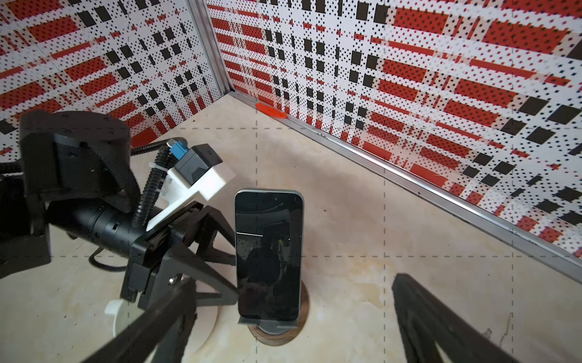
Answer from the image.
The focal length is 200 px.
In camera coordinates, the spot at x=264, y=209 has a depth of 7.9 in.
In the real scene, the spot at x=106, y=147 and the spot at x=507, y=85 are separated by 18.4 in, point to point.
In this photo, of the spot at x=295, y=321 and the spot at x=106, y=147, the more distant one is the spot at x=295, y=321.
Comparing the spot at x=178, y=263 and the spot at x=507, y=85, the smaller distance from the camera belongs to the spot at x=178, y=263.
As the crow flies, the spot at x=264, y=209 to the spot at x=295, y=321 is 5.0 in.
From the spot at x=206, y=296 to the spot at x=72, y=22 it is 21.9 in.
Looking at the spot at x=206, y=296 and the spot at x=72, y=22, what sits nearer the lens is the spot at x=206, y=296.
